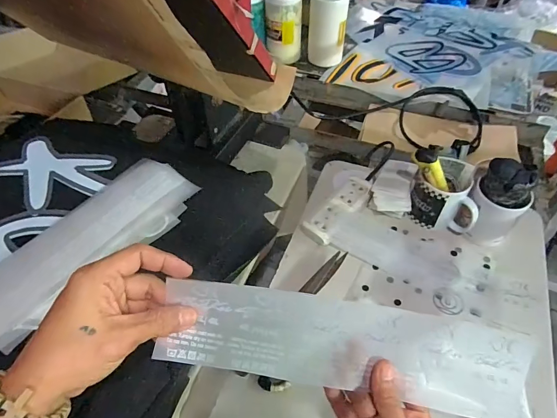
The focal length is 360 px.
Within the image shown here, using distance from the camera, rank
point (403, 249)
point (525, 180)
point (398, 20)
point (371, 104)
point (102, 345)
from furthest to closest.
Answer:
point (398, 20) > point (371, 104) > point (403, 249) > point (525, 180) > point (102, 345)

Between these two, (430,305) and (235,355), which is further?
(430,305)

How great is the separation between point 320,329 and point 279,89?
0.290 meters

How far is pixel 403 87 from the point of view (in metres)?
0.871

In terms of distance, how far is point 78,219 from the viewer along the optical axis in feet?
1.469

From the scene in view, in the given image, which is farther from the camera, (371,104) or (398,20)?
(398,20)

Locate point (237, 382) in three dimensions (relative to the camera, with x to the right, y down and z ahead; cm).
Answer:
(-5.5, 22.9, 47.8)

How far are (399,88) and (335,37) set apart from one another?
0.204m

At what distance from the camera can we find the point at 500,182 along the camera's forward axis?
54.0cm

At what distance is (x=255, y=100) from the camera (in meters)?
0.450

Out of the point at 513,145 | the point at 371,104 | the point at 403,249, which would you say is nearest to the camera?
the point at 403,249

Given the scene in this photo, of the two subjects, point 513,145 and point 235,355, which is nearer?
point 235,355

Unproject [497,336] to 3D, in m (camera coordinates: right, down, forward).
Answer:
(0.196, 0.114, 0.323)

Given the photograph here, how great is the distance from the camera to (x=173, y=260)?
313 millimetres

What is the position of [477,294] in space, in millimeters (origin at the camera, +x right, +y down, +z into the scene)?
(301, 130, 547)

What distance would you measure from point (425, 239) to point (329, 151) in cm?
76.0

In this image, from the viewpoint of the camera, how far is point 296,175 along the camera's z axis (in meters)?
0.719

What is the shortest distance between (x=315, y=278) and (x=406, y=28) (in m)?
0.797

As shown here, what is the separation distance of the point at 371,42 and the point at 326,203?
2.032 feet

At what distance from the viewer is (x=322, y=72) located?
0.954 m

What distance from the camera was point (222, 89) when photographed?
345mm

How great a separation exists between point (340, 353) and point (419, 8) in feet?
4.066

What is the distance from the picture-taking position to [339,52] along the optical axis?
94.2 centimetres
